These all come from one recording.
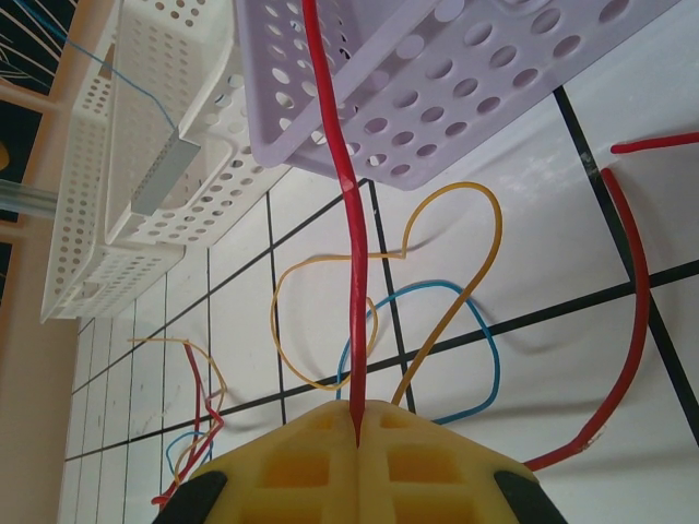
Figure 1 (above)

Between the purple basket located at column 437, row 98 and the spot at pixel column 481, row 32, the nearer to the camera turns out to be the spot at pixel column 481, row 32.
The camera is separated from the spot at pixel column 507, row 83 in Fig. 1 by 15 cm.
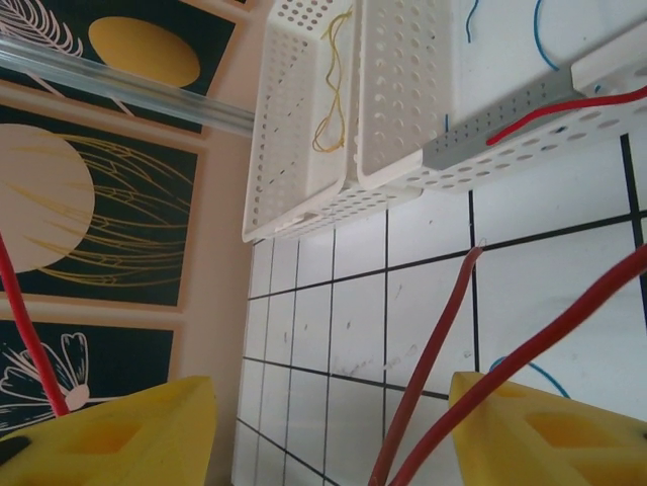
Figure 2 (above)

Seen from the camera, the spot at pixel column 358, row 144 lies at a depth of 27 cm.
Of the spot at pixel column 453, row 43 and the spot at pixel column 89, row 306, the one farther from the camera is the spot at pixel column 89, row 306.
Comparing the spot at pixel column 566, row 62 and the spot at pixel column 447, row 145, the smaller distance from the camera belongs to the spot at pixel column 447, row 145.
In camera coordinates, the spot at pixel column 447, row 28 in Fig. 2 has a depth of 33 cm.
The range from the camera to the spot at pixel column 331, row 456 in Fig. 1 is 7 cm.
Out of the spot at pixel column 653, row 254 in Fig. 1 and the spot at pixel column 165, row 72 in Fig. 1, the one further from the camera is the spot at pixel column 165, row 72 in Fig. 1.
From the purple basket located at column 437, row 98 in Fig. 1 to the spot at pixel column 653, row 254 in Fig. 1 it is 9 cm.
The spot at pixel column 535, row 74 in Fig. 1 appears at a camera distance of 15 cm.
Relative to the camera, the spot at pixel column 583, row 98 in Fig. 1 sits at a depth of 16 cm.
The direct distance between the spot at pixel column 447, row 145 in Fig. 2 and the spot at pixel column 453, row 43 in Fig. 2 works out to 18 cm.
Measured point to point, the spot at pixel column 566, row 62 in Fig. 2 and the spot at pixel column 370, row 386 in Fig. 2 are 28 cm apart.
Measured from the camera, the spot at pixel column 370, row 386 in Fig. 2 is 36 cm away.
